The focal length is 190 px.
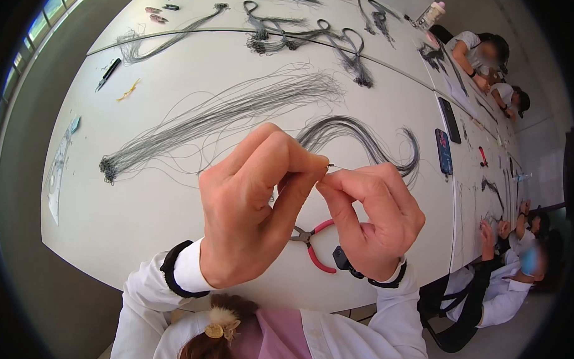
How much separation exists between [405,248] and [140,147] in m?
0.394

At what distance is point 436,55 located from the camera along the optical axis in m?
0.559

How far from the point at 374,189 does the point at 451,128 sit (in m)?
0.633

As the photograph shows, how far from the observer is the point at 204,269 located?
122 mm

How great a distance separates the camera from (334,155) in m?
0.775

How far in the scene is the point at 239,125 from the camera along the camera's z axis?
31.5 centimetres

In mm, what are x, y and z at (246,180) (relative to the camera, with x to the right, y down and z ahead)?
(-18, 1, 87)

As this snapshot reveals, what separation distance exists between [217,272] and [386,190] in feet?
0.404

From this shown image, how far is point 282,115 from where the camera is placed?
0.335m

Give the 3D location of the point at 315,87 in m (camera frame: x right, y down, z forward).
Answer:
(0.058, -0.188, 0.360)

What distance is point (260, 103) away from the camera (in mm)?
330

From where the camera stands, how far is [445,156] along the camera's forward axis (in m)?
0.421

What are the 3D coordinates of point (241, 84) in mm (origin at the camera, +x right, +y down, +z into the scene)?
(-87, -181, 331)

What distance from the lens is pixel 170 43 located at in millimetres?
318

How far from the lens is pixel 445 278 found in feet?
2.011
